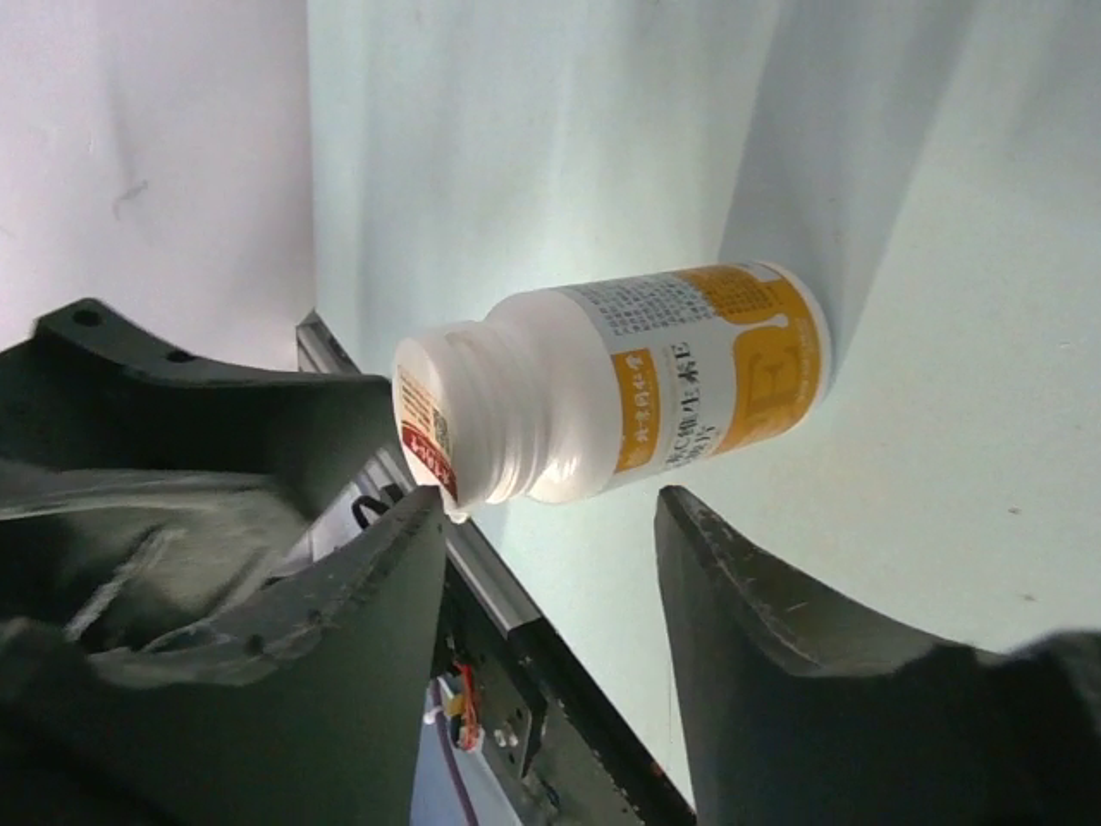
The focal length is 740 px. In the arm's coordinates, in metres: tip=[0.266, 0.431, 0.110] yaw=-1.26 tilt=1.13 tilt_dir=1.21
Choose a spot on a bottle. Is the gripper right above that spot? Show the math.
Bottle: pixel (620, 377)
Spot straight below the gripper: (614, 486)
Error right in the picture ≈ -0.004 m
Error up in the picture ≈ 0.022 m
Picture right, in the arm's axes = (cos(yaw), sin(yaw)) = (cos(-1.26), sin(-1.26)) = (0.306, -0.952)
Picture up, in the arm's axes = (-sin(yaw), cos(yaw)) = (0.952, 0.306)
Move = error right · picture right + error up · picture up = -0.004 · (0.306, -0.952) + 0.022 · (0.952, 0.306) = (0.020, 0.011) m
New position = tip + move = (0.266, 0.431) + (0.020, 0.011) = (0.286, 0.442) m
Distance to move = √(0.020² + 0.011²) = 0.023 m
Lined up (within 0.02 m)? 0.023 ≥ 0.02, so no
